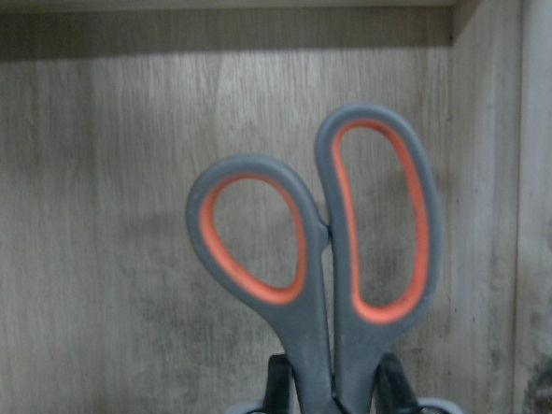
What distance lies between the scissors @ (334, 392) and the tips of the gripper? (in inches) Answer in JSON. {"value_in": 0.8}
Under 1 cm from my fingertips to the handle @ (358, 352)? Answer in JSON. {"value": false}
